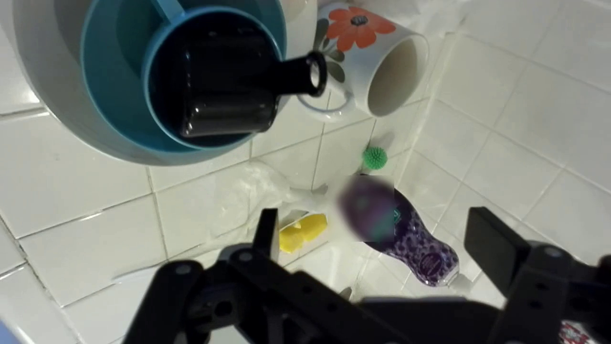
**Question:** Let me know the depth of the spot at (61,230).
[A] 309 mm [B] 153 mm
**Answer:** A

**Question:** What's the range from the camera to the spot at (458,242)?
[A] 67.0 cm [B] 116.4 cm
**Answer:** A

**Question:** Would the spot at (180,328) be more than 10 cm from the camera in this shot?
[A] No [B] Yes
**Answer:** A

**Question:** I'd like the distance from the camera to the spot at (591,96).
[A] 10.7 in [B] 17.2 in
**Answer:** B

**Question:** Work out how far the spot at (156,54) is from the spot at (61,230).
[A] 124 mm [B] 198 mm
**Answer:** B

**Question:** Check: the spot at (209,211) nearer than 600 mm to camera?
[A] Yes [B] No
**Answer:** A

